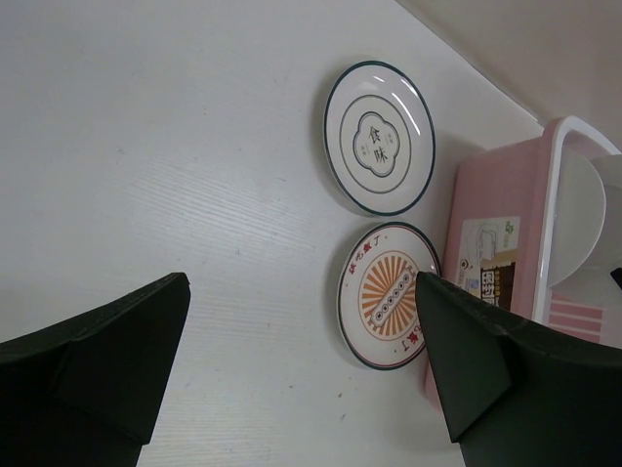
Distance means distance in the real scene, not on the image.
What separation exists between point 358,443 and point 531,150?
0.406 metres

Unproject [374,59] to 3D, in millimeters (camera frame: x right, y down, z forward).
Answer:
(77, -211, 463)

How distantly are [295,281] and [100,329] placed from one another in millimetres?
313

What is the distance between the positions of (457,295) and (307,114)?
33.1 cm

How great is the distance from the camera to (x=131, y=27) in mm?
311

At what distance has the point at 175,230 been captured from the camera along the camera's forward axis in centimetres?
33.0

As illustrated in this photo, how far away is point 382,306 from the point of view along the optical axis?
0.463m

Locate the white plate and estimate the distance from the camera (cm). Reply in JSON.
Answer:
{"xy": [380, 136], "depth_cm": 46.3}

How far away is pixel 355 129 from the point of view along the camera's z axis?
1.447ft

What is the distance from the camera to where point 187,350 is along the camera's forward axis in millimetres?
337

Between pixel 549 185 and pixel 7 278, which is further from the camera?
pixel 549 185

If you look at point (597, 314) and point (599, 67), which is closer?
point (599, 67)

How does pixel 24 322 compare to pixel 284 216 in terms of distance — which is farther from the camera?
pixel 284 216

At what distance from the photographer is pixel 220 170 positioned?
0.353m

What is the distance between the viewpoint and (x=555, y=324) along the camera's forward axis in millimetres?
634

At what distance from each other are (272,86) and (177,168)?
13.1 cm

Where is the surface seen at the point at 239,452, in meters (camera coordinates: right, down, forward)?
(-0.069, 0.213, 0.365)

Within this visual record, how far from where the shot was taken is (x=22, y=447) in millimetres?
69
